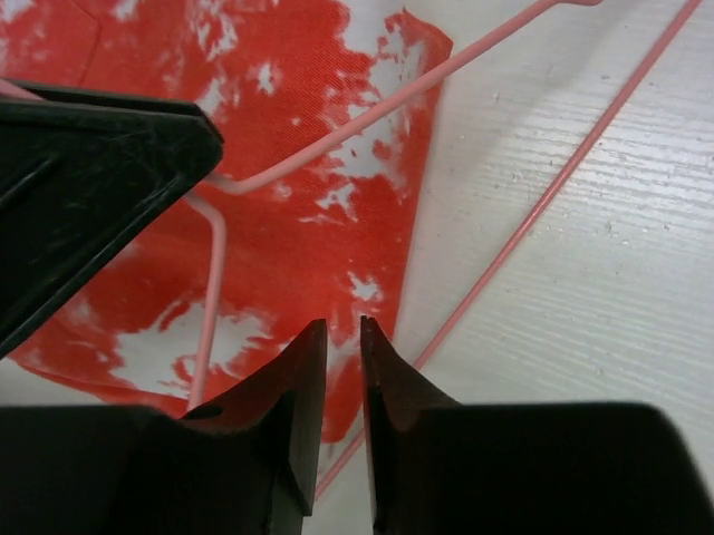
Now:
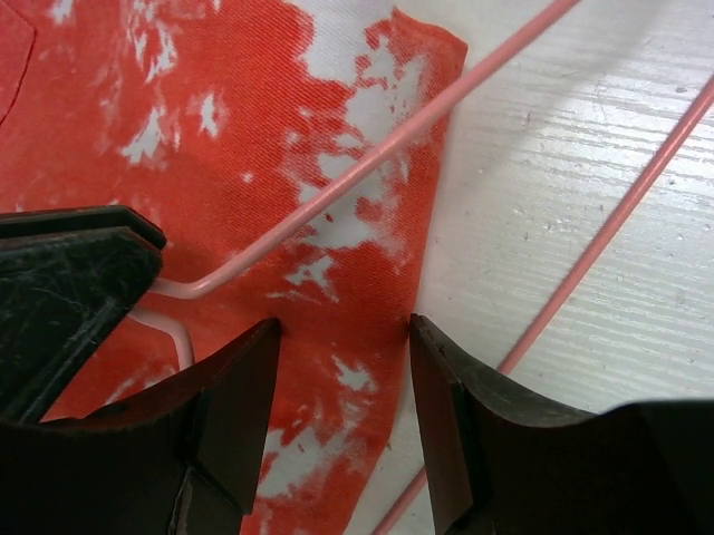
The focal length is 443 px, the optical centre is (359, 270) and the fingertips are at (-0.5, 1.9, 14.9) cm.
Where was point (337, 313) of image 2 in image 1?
[355, 231]
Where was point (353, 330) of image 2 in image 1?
[366, 246]
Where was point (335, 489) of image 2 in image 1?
[347, 384]
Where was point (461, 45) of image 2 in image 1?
[448, 40]
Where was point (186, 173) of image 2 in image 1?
[245, 122]
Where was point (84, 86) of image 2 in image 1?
[147, 66]
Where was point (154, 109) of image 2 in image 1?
[215, 79]
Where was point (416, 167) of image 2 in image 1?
[415, 125]
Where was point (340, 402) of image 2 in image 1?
[353, 312]
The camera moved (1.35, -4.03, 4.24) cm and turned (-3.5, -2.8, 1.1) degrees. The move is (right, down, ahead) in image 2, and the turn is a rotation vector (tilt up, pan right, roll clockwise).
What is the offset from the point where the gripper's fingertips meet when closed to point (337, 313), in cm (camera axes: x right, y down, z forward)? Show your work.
In image 1: (355, 231)
Lens distortion: small
Corrected for the turn = (355, 231) rotated by (3.5, 2.8, -1.1) degrees = (376, 203)
Disparity in y = 203 - 313 = -110 px
Pixels from centre = 203 - 270 = -67 px
Depth = (focal length * move down - pixels from centre * move ahead) / disparity = (443 * (-4.03) - (-67) * 4.24) / (-110) = (-1785.29 - (-284.08)) / (-110) = -1501.21 / (-110) = 13.6 cm
Right of the camera = (x - centre x) * depth / focal length = (337 - 359) * 13.6 / 443 = -0.7 cm
Down from the camera = (y - centre y) * depth / focal length = (313 - 270) * 13.6 / 443 = 1.3 cm
From the fingertips = (right, down, depth) - fingertips = (-0.7, 1.3, 13.6) - (-0.5, 1.9, 14.9) = (-0.2, -0.6, -1.3) cm
Between the fingers? maybe
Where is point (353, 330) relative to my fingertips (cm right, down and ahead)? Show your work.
In image 1: (366, 246)
Lens distortion: small
Corrected for the turn = (366, 246) rotated by (3.5, 2.8, -1.1) degrees = (387, 218)
Disparity in y = 218 - 330 = -112 px
Pixels from centre = 218 - 270 = -52 px
Depth = (focal length * move down - pixels from centre * move ahead) / disparity = (443 * (-4.03) - (-52) * 4.24) / (-112) = (-1785.29 - (-220.48)) / (-112) = -1564.81 / (-112) = 14.0 cm
Right of the camera = (x - centre x) * depth / focal length = (353 - 359) * 14.0 / 443 = -0.2 cm
Down from the camera = (y - centre y) * depth / focal length = (330 - 270) * 14.0 / 443 = 1.9 cm
From the fingertips = (right, down, depth) - fingertips = (-0.2, 1.9, 14.0) - (-0.5, 1.9, 14.9) = (0.3, 0.0, -0.9) cm
Between the fingers? yes
